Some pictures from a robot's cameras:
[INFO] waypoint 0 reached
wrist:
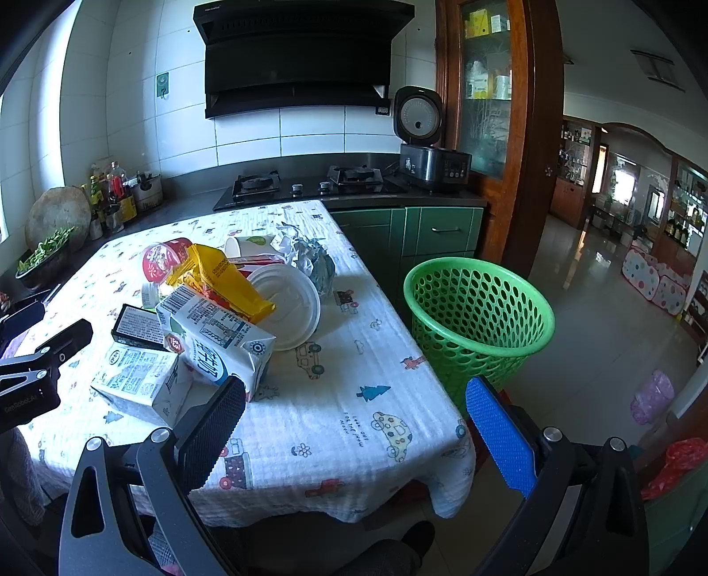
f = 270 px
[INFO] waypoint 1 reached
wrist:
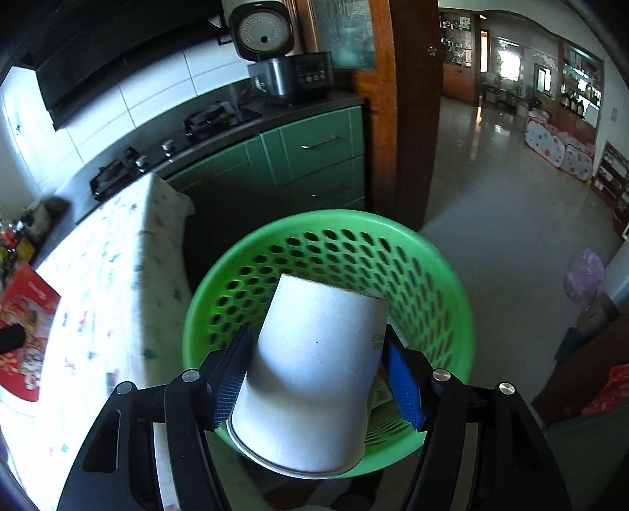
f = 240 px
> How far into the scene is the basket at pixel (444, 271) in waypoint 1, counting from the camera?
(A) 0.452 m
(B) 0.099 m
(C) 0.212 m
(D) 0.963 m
(C)
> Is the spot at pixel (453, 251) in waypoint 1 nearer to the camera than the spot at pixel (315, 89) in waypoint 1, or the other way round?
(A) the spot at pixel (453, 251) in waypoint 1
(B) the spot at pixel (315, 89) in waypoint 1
(B)
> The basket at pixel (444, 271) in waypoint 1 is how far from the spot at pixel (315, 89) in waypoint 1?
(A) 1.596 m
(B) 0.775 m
(B)
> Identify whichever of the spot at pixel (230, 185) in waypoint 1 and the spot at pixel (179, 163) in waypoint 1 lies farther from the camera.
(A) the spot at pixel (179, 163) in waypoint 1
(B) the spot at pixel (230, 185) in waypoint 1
(B)
